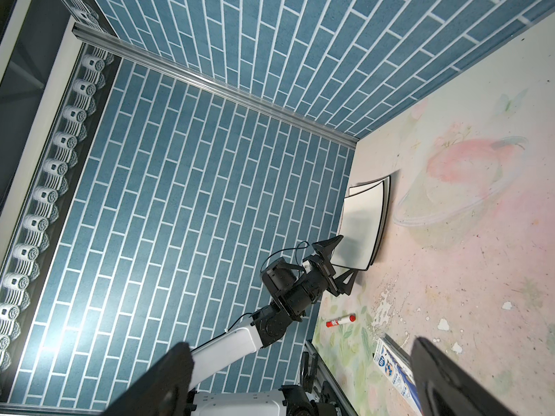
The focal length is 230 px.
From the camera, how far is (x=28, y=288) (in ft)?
2.345

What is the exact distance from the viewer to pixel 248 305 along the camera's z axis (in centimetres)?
82.2

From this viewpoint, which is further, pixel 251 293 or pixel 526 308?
pixel 251 293

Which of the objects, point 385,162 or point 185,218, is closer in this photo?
point 385,162

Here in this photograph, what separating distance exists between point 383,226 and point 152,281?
716 mm

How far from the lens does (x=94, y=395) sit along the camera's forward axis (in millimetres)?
729

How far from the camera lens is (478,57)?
45.0 cm

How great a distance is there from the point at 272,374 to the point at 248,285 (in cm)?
31.4

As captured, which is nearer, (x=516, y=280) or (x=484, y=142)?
(x=516, y=280)

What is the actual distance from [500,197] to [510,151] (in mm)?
68

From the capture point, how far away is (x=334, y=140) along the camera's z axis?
901 mm

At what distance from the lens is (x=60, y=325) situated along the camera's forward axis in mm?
726

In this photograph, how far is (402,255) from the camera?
48.3cm

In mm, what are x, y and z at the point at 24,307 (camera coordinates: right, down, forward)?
(-706, 262, 711)

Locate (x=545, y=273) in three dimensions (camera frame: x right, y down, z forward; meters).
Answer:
(0.317, 0.072, 0.247)

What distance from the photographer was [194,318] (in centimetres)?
78.9

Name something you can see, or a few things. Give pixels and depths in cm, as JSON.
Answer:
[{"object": "plates", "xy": [360, 223], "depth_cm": 66.2}]

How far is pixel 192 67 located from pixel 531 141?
87.6 centimetres
